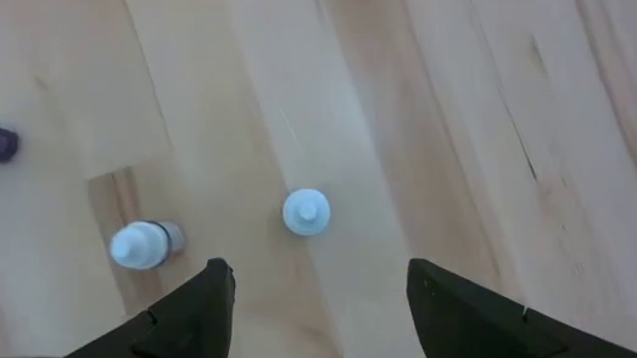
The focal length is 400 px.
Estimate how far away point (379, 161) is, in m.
0.18
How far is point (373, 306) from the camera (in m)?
0.18
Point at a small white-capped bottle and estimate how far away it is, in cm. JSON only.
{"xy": [149, 240], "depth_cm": 14.4}
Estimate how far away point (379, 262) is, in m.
0.18
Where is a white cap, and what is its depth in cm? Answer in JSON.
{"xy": [305, 208], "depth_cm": 14.8}
